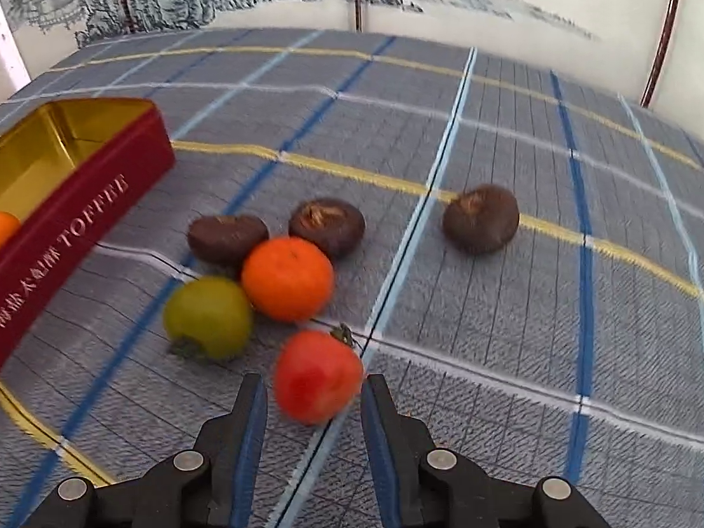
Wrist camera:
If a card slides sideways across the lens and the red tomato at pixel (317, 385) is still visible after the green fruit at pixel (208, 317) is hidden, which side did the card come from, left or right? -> Left
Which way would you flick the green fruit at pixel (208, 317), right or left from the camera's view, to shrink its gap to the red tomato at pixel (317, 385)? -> Right
